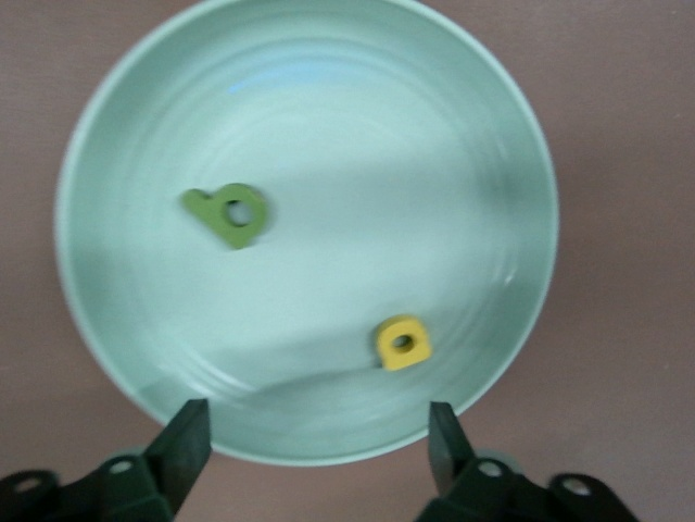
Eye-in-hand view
Out of point (228, 506) and point (249, 24), which is closer in? Format: JSON Answer: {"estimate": "point (249, 24)"}
From the camera, how far is point (563, 38)? (in cm) Format: JSON Answer: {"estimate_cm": 18.3}
Could you estimate how far point (500, 245) is from the camera? (in cm) Format: JSON Answer: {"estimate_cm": 19.4}
Tell me the distance between the camera and point (613, 131). (in cm) Format: JSON Answer: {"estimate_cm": 19.8}
what is distance of point (590, 496) to the camera
(in cm) Format: JSON Answer: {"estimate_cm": 9.5}
Please compute the straight-line distance between point (613, 131) and point (590, 496). (in cm) Format: JSON Answer: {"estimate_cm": 17.0}
Determine the distance from point (500, 245) to point (105, 273). (in cm) Format: JSON Answer: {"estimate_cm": 16.9}
